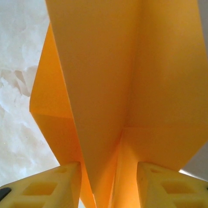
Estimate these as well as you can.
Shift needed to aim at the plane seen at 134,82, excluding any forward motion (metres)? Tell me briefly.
Shift it 0.013 meters right and 0.044 meters up.
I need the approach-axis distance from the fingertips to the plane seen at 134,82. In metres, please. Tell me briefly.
Close to 0.018 meters.
